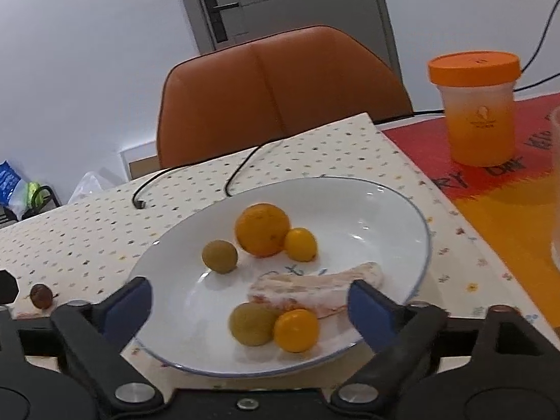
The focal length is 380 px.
Operator: Approaching the green fruit located at 218,255 to sweep it apart from the orange-lidded jar: come at it from the left or right, in camera terms?
Robot: right
Operator: Someone told to hand over the left one of the green fruit located at 218,255 and the orange-lidded jar, as seen in this photo, gives the green fruit located at 218,255. Was that wrong?
Robot: no
